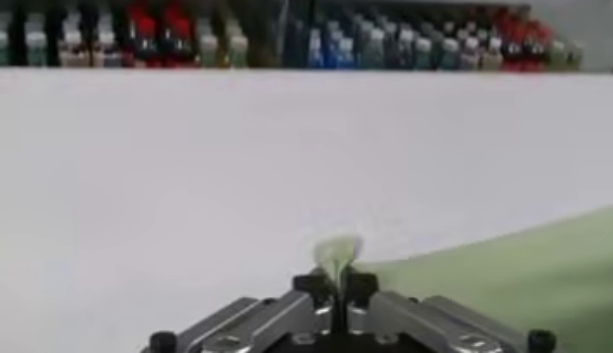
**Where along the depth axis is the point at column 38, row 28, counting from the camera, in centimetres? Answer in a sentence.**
In camera coordinates, the point at column 38, row 28 has a depth of 118.9 centimetres.

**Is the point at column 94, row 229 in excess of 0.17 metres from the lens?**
yes

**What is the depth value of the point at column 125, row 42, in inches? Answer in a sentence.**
The distance from the camera to the point at column 125, row 42 is 48.9 inches.

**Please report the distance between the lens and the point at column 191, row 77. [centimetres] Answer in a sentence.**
The range from the camera to the point at column 191, row 77 is 52.3 centimetres.

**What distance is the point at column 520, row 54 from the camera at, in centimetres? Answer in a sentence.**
In camera coordinates, the point at column 520, row 54 has a depth of 153.2 centimetres.

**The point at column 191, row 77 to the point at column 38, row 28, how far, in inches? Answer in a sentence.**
The distance of the point at column 191, row 77 from the point at column 38, row 28 is about 33.2 inches.

